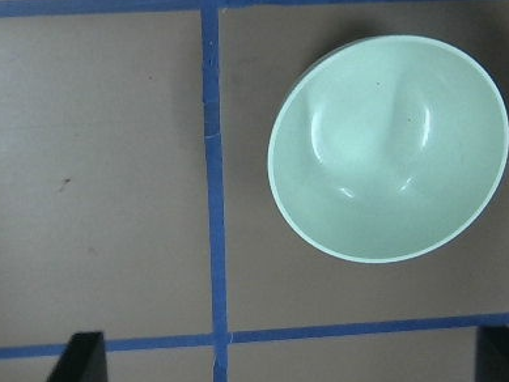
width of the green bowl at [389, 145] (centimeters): 13
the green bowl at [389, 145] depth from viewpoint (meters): 0.39
